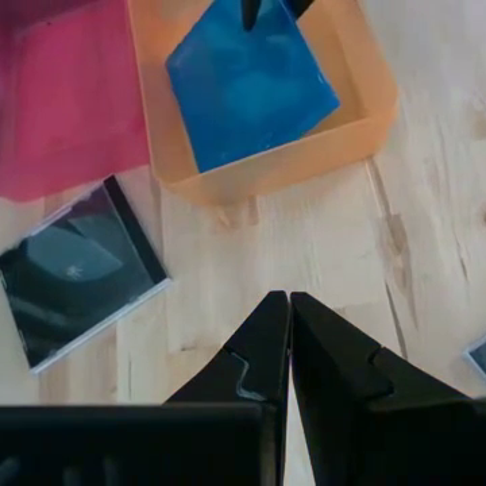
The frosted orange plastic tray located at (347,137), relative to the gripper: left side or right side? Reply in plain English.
To reach the frosted orange plastic tray located at (347,137), the hand has to go right.
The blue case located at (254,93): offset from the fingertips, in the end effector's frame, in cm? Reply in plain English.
Measured from the fingertips in the gripper's frame, the blue case located at (254,93) lies 1.1 cm left, 4.3 cm up and 27.3 cm forward.
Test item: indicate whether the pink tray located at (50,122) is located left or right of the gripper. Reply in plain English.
Aligning the TCP with the pink tray located at (50,122) requires a shift to the left.
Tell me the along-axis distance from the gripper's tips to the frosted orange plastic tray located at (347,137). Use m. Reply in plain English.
Along the gripper's pointing direction, the frosted orange plastic tray located at (347,137) lies ahead of the fingertips by 0.227 m.
